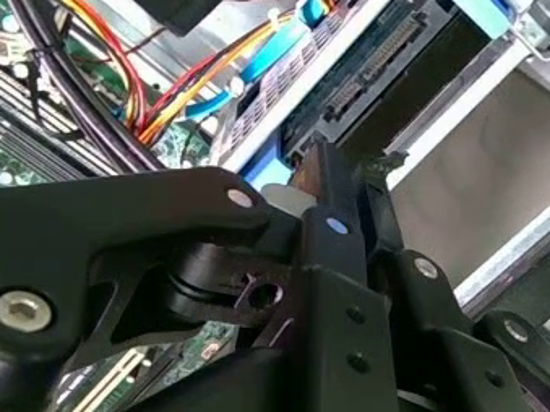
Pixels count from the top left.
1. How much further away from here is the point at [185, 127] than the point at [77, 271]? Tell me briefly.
By about 0.251 m.
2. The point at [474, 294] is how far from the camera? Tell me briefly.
Estimated at 0.201 m.
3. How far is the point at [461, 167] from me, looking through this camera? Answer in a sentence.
It's about 0.298 m away.
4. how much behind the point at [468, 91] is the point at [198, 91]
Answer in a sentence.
The point at [198, 91] sits 0.082 m further back.
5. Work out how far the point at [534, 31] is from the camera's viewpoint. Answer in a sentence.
Its depth is about 0.182 m.
